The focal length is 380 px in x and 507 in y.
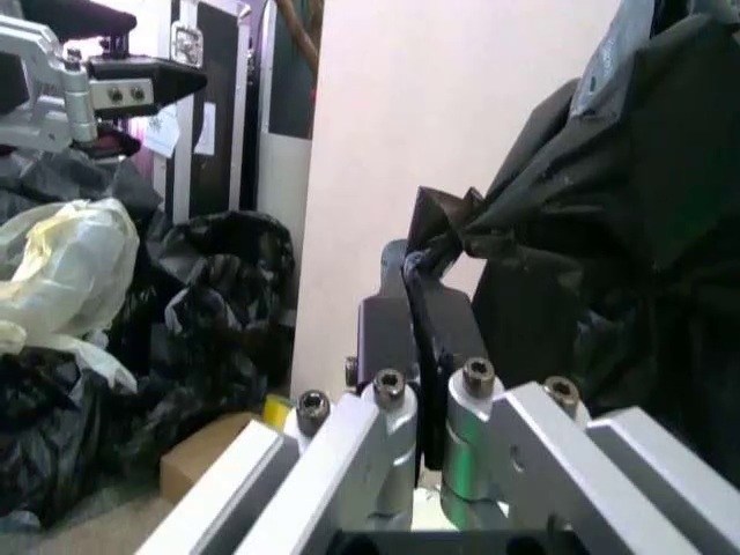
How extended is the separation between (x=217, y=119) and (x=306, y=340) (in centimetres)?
58.5

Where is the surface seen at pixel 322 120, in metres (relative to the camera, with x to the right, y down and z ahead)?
(-0.087, -0.236, 0.740)

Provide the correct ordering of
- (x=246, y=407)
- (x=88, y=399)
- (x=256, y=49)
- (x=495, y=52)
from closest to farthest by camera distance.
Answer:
1. (x=495, y=52)
2. (x=88, y=399)
3. (x=246, y=407)
4. (x=256, y=49)

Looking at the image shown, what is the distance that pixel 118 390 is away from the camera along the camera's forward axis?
659 mm

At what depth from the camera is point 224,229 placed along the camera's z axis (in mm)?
1036

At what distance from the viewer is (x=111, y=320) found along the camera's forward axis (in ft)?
2.535

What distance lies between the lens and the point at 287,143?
1.081 metres

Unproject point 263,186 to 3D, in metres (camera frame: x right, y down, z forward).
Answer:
(-0.319, -0.218, 1.165)

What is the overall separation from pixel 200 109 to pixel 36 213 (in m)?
0.434

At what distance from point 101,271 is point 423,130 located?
63.8 centimetres

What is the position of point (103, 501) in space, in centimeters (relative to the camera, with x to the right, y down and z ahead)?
(-41.9, 26.4, 59.5)

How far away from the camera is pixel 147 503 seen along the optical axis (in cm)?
61.4

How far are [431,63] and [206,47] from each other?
2.326 ft

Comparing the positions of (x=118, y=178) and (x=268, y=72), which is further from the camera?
(x=268, y=72)

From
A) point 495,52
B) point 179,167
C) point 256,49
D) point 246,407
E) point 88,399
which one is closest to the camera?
point 495,52

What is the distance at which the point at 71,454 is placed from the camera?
1.901 ft

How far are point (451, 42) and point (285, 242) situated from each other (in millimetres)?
668

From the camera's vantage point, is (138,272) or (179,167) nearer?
(138,272)

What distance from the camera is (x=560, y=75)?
46.0cm

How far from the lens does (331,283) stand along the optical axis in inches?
29.47

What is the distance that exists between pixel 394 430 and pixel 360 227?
61.7 centimetres

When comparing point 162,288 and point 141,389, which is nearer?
point 141,389

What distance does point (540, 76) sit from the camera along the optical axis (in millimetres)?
474
